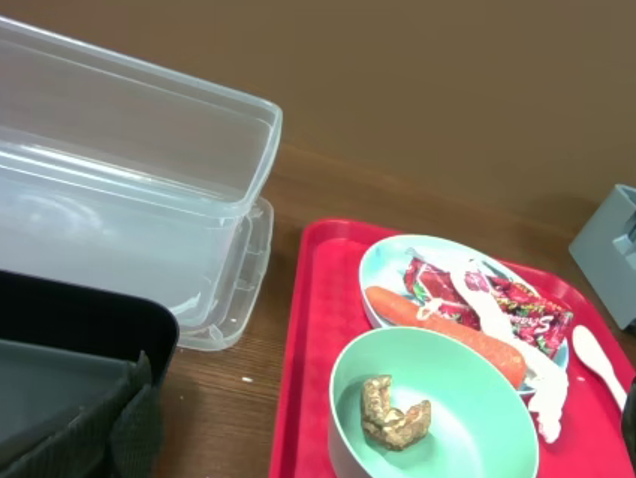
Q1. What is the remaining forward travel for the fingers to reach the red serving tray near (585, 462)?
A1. Approximately 0.156 metres

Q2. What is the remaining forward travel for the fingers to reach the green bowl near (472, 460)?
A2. Approximately 0.130 metres

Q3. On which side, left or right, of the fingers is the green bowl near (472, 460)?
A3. Right

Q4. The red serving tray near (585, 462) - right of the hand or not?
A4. Yes

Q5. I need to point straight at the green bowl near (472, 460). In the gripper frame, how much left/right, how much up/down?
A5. Right: 0.050 metres / down: 0.181 metres

